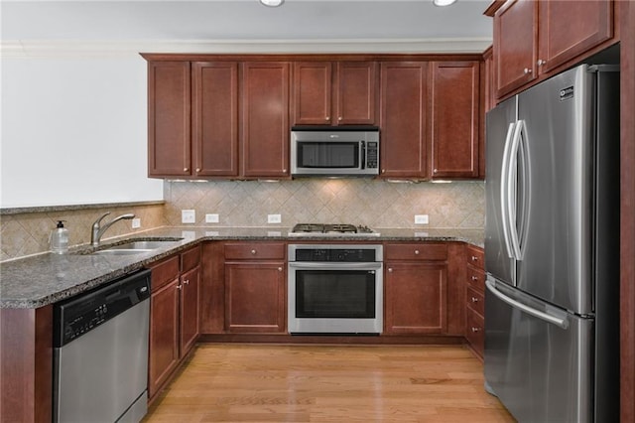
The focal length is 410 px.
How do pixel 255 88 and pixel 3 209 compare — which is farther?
pixel 255 88

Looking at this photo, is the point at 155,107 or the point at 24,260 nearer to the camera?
the point at 24,260

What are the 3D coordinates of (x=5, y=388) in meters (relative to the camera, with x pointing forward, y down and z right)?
(1.35, 0.59, -1.03)

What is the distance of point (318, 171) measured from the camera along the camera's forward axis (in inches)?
138

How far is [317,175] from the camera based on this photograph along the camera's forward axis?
139 inches

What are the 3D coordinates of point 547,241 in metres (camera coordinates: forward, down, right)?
(1.80, 0.13, 1.02)

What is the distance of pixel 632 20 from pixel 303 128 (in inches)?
95.3

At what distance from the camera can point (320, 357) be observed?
3.11 meters

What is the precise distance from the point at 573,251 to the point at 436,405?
130 centimetres

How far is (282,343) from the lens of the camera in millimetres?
3391

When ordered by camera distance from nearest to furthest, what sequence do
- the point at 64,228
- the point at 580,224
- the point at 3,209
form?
the point at 580,224 < the point at 3,209 < the point at 64,228

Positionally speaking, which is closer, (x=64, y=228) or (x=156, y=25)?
(x=64, y=228)

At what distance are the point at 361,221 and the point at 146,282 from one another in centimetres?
227

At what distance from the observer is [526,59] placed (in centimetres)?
212

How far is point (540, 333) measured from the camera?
1880 millimetres

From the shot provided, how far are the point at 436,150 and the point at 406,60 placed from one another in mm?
825

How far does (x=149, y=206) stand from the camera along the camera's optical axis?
362 cm

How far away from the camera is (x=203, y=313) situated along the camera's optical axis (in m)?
3.30

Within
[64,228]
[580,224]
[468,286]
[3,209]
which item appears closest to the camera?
[580,224]

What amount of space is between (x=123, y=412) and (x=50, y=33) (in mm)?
3515

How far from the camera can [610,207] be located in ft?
5.17

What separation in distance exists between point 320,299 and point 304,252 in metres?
0.40

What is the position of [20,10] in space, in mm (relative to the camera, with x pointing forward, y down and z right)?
(3273, -1616, -2390)
